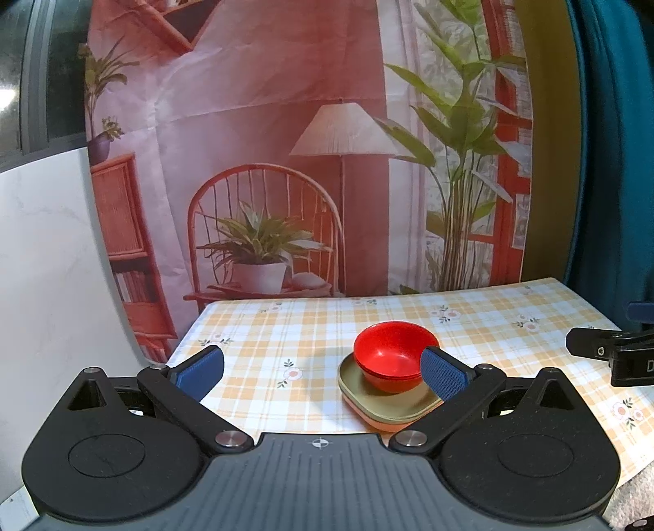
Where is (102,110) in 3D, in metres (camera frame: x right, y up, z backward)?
(-0.639, 0.483, -0.623)

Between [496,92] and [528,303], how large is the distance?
1.724 ft

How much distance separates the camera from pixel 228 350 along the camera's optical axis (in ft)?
1.820

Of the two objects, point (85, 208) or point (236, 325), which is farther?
point (85, 208)

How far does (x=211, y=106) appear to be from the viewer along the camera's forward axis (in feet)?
2.079

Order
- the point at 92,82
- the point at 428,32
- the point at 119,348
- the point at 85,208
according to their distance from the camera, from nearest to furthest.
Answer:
the point at 428,32 → the point at 92,82 → the point at 85,208 → the point at 119,348

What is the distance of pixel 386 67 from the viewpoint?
1.876 feet

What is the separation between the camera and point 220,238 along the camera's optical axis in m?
0.779

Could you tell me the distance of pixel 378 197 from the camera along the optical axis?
2.320ft

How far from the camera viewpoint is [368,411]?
0.356 metres

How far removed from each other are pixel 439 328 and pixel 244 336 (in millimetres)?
392

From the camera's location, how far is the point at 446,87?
0.577m

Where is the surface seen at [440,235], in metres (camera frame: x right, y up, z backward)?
(0.306, 0.103, -0.733)

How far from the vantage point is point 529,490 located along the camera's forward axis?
0.117 feet

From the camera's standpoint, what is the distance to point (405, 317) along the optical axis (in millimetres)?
619

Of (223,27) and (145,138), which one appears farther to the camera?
(145,138)

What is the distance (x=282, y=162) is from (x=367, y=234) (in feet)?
0.890

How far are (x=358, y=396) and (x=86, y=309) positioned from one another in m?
1.015

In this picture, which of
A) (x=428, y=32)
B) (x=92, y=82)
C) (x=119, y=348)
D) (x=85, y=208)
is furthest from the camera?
(x=119, y=348)

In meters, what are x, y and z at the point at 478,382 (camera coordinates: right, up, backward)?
(0.050, -0.034, -0.083)

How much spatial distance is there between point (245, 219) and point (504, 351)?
25.88 inches

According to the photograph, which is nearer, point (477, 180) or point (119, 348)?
point (477, 180)

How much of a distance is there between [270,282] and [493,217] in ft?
2.033
